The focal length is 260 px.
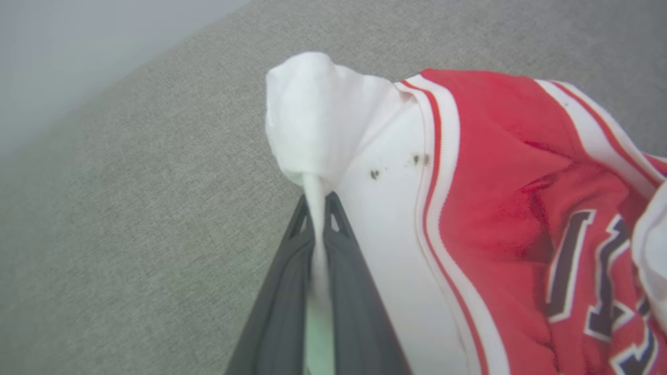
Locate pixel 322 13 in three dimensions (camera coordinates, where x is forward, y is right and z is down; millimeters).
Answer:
(221, -8, -146)

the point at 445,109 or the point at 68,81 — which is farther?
the point at 68,81

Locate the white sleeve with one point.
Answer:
(312, 103)

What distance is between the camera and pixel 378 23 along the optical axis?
20.8 cm

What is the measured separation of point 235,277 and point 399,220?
9.7cm

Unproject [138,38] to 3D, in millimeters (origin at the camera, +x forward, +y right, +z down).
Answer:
(333, -261, -191)

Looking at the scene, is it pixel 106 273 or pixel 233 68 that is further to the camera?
pixel 233 68

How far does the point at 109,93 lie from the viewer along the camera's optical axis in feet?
0.722

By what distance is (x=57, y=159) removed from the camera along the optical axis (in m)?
0.196

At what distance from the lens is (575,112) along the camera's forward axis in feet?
0.412

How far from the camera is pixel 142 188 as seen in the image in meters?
0.172

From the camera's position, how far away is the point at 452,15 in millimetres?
204

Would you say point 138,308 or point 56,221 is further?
point 56,221

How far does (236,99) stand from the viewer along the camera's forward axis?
19.2 centimetres

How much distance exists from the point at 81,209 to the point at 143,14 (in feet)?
0.930

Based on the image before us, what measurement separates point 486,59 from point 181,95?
236 mm

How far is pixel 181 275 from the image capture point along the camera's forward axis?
148mm

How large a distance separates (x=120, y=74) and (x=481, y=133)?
45.4 centimetres
